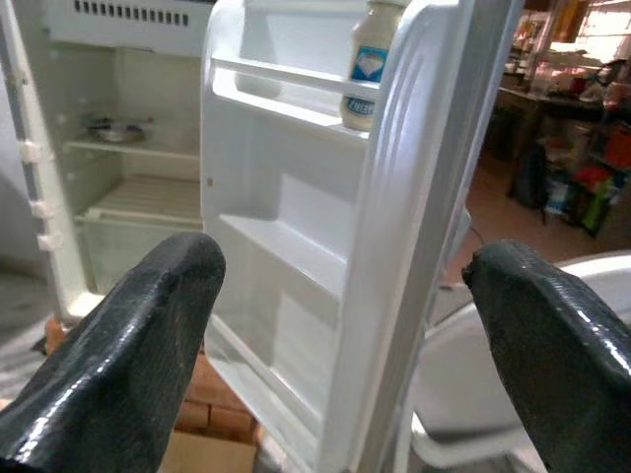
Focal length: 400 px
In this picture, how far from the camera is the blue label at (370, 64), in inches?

15.4

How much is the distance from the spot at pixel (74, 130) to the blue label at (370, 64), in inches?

30.6

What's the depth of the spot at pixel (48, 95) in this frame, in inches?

31.5

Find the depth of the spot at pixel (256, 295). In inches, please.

29.3

